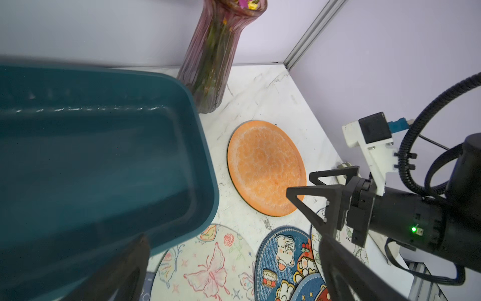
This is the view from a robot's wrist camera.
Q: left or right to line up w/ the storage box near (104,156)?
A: Left
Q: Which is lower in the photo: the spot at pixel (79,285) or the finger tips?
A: The spot at pixel (79,285)
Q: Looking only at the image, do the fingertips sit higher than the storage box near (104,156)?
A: No
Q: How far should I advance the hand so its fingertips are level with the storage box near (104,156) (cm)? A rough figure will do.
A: 16 cm
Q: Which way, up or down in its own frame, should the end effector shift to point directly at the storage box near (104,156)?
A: Down
